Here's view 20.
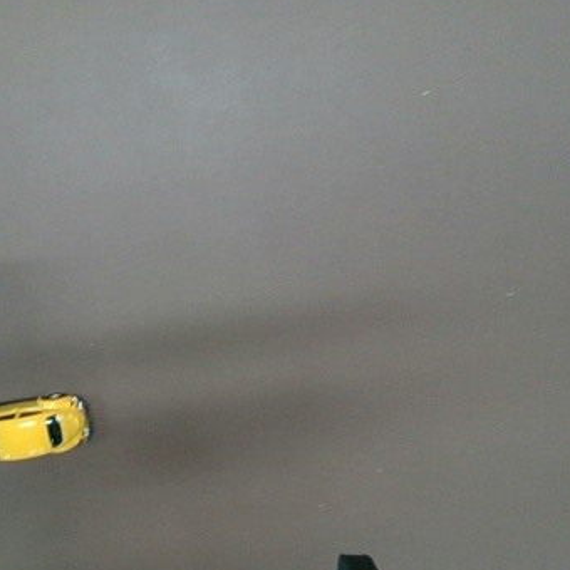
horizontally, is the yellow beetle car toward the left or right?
left
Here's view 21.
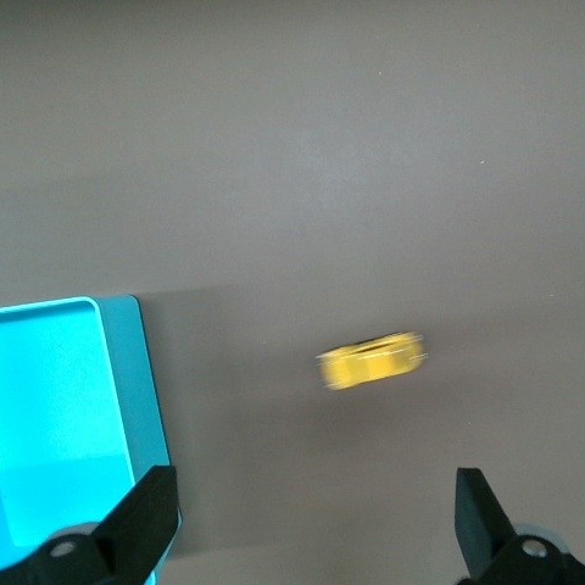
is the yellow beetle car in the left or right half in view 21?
right
